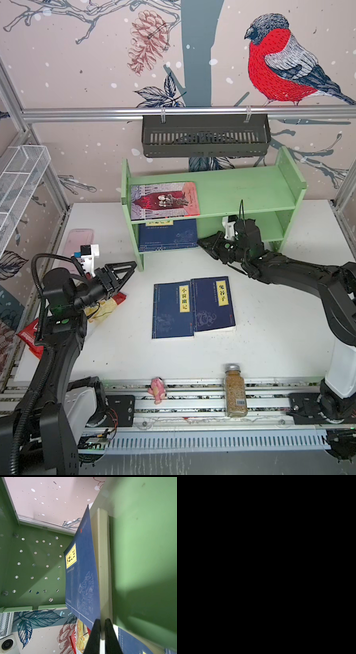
(1) For the gripper to line up with the lower-tier navy books at (131, 644), what vertical move in the gripper's own frame is needed? Answer in meters.
Solution: That's 0.166 m down, gripper frame.
(2) How far is the lower-tier navy books at (131, 644) laterally from where the fingertips are? Answer in meters.
Solution: I'd say 0.068 m to the right.
(3) Still short of the lower-tier navy books at (131, 644) after the jaws advance 0.1 m straight ahead? Return a boolean.
Solution: false
